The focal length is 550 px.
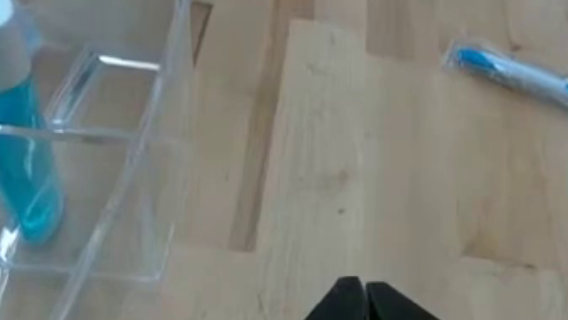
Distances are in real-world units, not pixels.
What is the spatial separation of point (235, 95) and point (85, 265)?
111 millimetres

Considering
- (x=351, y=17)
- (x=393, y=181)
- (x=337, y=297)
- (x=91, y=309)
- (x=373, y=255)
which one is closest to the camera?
(x=337, y=297)

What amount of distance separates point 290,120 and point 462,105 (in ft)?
0.31

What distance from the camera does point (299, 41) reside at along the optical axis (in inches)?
11.94

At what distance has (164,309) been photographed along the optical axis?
197 mm

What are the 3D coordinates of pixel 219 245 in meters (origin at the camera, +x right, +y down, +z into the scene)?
(-0.025, 0.034, 0.217)

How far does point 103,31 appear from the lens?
289mm

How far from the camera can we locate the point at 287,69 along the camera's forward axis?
28.8 cm

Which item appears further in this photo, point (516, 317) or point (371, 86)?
point (371, 86)

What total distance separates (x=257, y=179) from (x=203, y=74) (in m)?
0.07

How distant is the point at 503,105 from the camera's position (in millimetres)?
291

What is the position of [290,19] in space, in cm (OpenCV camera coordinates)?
(0.4, -7.8, 31.5)

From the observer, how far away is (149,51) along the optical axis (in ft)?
0.93

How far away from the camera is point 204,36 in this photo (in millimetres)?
296

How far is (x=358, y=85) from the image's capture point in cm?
28.7

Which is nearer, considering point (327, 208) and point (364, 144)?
point (327, 208)

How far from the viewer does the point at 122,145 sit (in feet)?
0.80

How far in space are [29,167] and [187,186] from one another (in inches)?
2.72

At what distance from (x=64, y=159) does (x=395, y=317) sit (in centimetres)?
18.8

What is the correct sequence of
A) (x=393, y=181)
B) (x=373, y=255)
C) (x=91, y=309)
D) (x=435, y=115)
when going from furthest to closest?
1. (x=435, y=115)
2. (x=393, y=181)
3. (x=373, y=255)
4. (x=91, y=309)

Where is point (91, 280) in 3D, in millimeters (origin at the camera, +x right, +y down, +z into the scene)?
(-70, 45, 201)

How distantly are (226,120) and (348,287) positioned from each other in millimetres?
168
